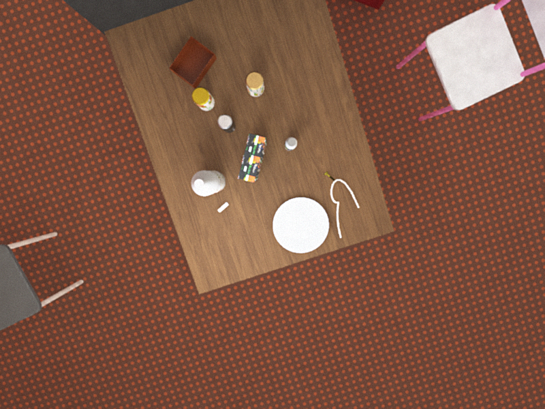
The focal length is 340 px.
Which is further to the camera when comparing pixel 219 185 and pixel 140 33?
pixel 140 33

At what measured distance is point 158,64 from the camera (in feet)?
4.437

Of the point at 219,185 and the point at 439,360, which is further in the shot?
the point at 439,360

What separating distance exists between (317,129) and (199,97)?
483 mm

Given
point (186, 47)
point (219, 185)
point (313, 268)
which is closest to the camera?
point (219, 185)

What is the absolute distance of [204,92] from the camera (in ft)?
4.083

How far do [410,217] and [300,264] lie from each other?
0.833m

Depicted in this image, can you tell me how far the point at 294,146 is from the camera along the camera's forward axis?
1.280 meters

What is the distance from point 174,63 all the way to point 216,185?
536mm

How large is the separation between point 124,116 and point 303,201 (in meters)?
1.553

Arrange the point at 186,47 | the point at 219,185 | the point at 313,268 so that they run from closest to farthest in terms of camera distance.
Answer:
the point at 219,185, the point at 186,47, the point at 313,268

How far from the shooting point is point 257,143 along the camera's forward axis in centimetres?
116.7

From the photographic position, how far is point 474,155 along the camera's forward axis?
7.575ft

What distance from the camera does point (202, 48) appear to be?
4.411 ft

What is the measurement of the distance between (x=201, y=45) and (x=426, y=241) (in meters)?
1.936

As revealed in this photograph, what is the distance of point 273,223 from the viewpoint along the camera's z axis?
1.393 metres

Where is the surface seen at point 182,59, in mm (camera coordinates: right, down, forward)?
(-360, -581, 1348)

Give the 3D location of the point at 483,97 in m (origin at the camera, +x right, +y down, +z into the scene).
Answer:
(1.145, -0.583, 1.823)

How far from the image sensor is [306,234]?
1415mm

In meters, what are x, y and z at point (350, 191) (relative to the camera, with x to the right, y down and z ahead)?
(0.325, -0.053, 1.399)

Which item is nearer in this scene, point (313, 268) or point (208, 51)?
point (208, 51)

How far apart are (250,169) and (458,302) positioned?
2.047 metres

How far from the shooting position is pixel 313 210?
1.402 metres
